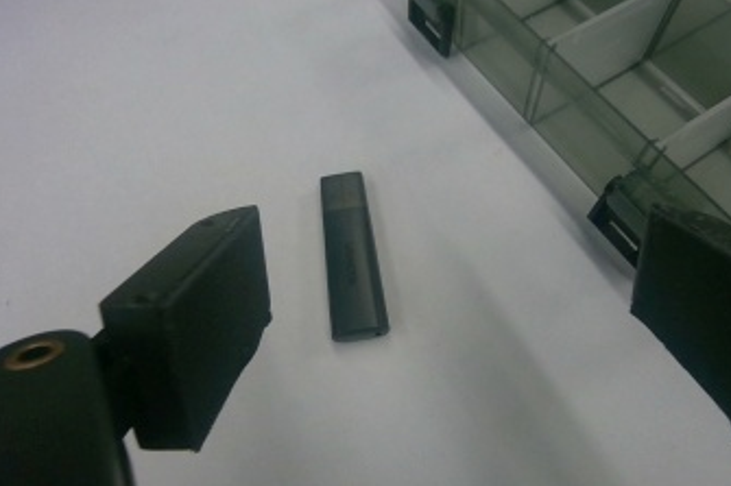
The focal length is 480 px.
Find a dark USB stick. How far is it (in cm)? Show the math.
Location: (352, 271)
Endpoints: (326, 259), (376, 254)
Size in the image = sqrt((376 - 326)^2 + (259 - 254)^2) = 50 px
True size ≈ 1.7 cm
Depth = focal length * true size / size in the image = 480 * 1.7 / 50 = 16.3 cm
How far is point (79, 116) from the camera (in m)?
0.198
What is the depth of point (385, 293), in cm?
16.2
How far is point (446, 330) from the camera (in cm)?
15.6
